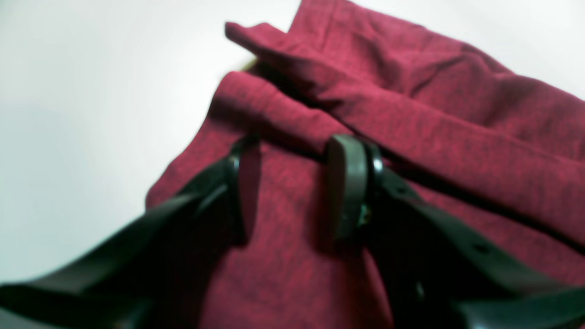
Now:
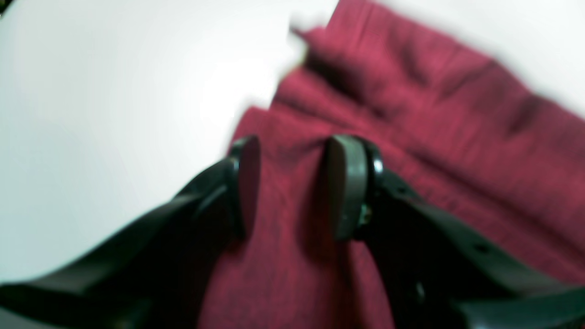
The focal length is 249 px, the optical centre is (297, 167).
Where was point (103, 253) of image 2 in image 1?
on the gripper
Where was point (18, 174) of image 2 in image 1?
out of view
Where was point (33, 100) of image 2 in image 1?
out of view
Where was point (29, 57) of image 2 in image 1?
out of view
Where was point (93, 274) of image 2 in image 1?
on the gripper
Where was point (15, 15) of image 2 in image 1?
out of view
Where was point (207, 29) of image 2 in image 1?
out of view
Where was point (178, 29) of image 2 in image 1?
out of view
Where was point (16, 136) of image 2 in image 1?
out of view
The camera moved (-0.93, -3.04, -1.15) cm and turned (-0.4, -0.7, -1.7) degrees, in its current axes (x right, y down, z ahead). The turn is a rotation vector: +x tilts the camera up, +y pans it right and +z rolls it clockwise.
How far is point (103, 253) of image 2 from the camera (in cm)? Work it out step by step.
Same point in image 1: it moves with the camera, so can't triangulate
Estimated depth ≈ 5.2 cm
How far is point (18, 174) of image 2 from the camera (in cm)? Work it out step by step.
Same point in image 1: out of view, so can't triangulate
Estimated depth ≈ 13.1 cm
